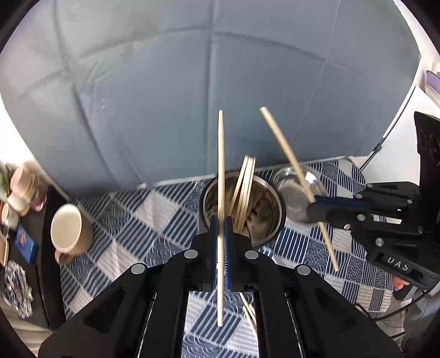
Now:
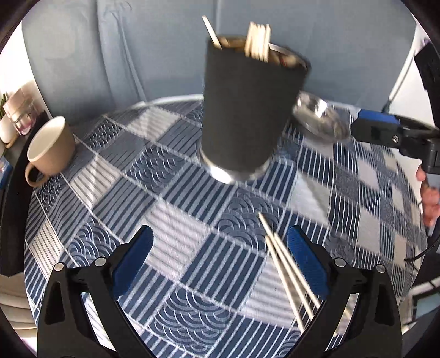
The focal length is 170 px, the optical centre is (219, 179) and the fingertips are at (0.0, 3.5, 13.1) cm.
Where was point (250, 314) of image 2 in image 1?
[232, 348]
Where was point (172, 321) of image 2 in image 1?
[185, 352]
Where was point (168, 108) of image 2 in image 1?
[168, 194]
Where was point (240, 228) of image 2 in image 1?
[226, 301]
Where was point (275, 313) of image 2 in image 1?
[248, 348]
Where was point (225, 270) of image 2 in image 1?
[217, 325]
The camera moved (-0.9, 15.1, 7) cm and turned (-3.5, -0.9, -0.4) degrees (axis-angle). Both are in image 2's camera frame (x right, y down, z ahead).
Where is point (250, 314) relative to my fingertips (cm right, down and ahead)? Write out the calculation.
Match in image 1: (232, 348)
Lens distortion: large, but it mostly cancels out here
Without the rotation = (232, 348) rotated by (3.5, 0.9, 0.4) degrees = (233, 329)
Shift in x = 233 − 250 = -17 px
Pixels from centre = 233 − 219 = 14 px
Depth = (focal length × move right − pixels from centre × move ahead) / shift = (170 × (-0.9) − 14 × 7) / (-17) = (-153 − 98) / (-17) = -251 / (-17) = 14.8 cm
Right of the camera ≈ 3.6 cm
Down from the camera ≈ 15.5 cm
From the fingertips = (right, down, depth) − fingertips = (3.6, 15.5, 14.8) − (0.0, 3.5, 13.1) = (3.6, 12.0, 1.7) cm
Is that point where the fingertips would close? no
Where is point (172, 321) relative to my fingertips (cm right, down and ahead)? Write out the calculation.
Match in image 1: (185, 352)
Lens distortion: too large to triangulate
Depth by eye ≈ 12.8 cm
Right of the camera ≈ -5.1 cm
Down from the camera ≈ 15.2 cm
From the fingertips = (right, down, depth) − fingertips = (-5.1, 15.2, 12.8) − (0.0, 3.5, 13.1) = (-5.1, 11.7, -0.3) cm
Is that point where the fingertips would close? no
